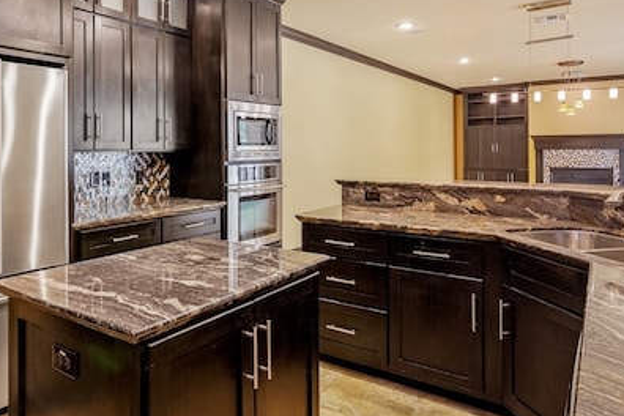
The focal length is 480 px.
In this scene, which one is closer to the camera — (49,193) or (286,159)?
(49,193)

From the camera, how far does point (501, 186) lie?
330cm

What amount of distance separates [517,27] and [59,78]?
4.67 m

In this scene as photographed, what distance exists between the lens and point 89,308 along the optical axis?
132 centimetres

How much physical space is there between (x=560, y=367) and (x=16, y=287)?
2195mm

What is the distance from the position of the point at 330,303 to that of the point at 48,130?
1.94 metres

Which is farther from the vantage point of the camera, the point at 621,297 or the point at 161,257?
the point at 161,257

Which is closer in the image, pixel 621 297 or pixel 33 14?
pixel 621 297

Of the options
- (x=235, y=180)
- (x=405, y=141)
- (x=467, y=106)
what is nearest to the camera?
(x=235, y=180)

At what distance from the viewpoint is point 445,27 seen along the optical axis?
5174 mm

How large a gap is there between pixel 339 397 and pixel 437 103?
7.80m

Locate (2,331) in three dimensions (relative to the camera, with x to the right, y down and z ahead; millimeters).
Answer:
(-1556, 617, 2340)

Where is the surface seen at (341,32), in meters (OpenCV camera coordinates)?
(0.31, -1.97, 5.26)

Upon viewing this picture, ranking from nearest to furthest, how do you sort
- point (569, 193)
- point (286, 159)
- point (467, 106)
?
1. point (569, 193)
2. point (286, 159)
3. point (467, 106)

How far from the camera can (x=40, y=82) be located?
236cm

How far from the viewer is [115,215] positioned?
2942 mm

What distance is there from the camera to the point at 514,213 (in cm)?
323

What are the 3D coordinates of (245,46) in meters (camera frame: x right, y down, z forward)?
(-0.54, -1.30, 3.70)

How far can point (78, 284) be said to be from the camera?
1535mm

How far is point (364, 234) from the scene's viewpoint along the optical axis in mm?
2921

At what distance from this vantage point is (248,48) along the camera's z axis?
374 centimetres

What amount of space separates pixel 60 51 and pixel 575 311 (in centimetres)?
278

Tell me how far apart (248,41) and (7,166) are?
212 cm
